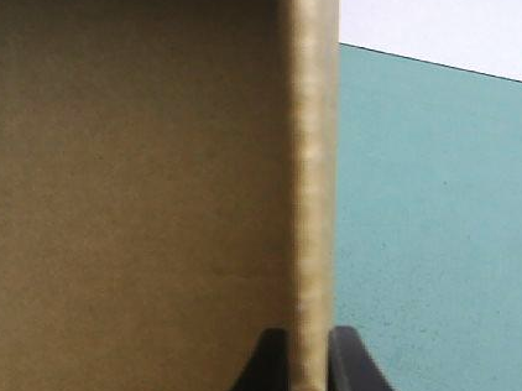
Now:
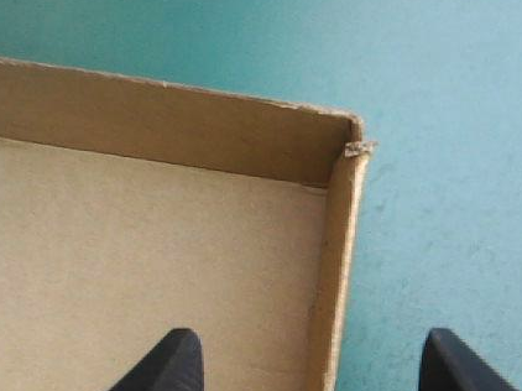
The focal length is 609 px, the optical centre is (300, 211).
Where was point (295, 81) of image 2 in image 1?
hidden
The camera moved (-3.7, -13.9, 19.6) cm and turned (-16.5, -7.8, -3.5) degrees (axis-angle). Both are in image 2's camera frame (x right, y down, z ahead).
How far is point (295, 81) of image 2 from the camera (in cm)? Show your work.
In image 1: hidden, so can't triangulate
Depth ≈ 32.0 cm
